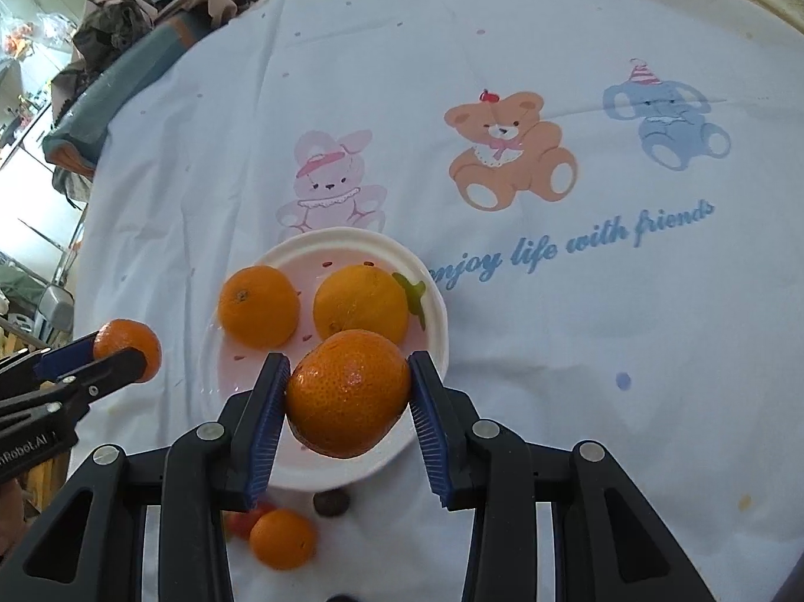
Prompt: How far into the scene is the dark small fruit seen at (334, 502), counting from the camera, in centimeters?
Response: 19.5 centimeters from the camera.

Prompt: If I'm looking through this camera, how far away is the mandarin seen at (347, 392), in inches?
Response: Around 3.8 inches.

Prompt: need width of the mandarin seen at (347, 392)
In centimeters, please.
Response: Around 3.3 centimeters across.

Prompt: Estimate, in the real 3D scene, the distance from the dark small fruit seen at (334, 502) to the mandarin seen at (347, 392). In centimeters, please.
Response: 14.9 centimeters

